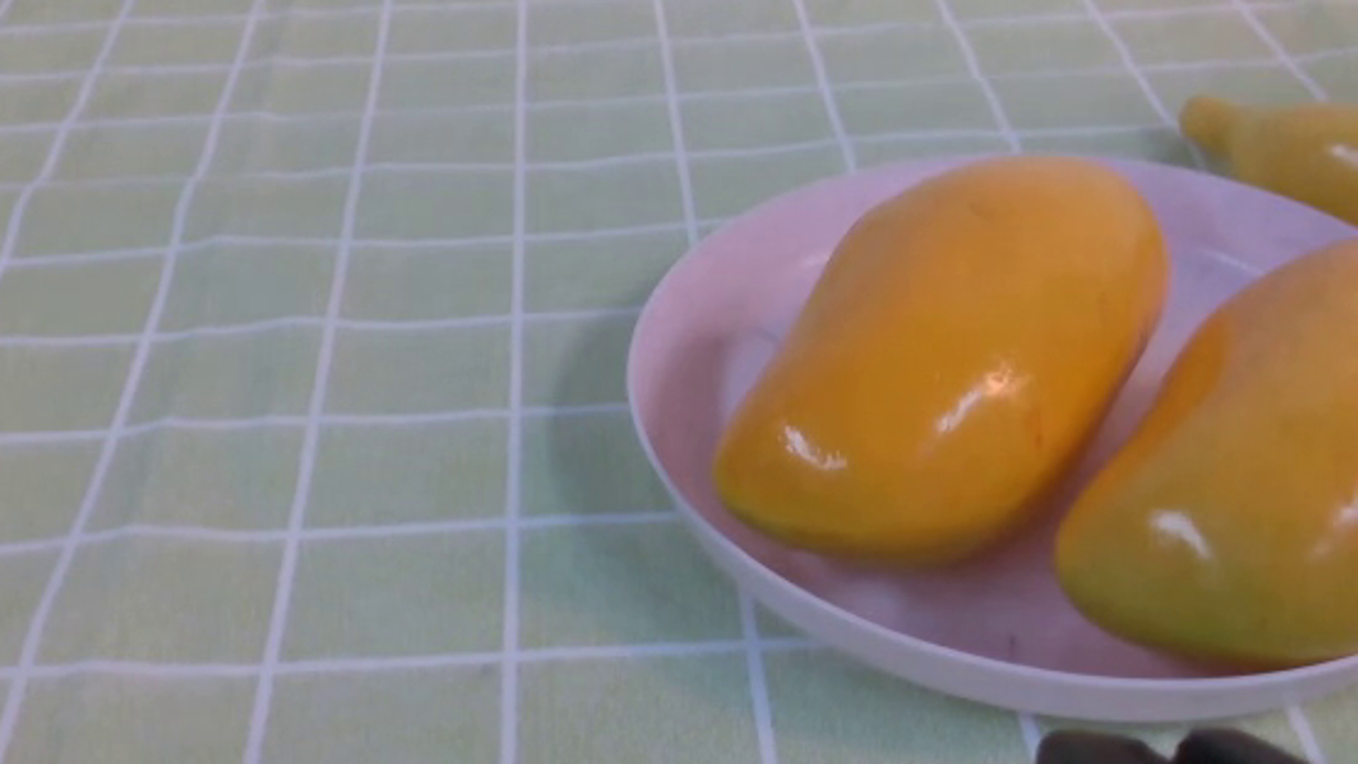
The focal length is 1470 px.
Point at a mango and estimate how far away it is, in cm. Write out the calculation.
Position in the image: (945, 363)
Edge pixels: (820, 277), (1084, 446)
Apparent size = sqrt((1084 - 820)^2 + (446 - 277)^2) = 313 px
Real size: about 6.4 cm
Distance = focal length * real size / apparent size = 1470 * 6.4 / 313 = 30.1 cm
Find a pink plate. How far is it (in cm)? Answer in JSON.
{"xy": [664, 412], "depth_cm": 33.6}
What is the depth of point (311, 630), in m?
0.305
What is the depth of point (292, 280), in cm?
40.5
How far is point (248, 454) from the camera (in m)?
0.350
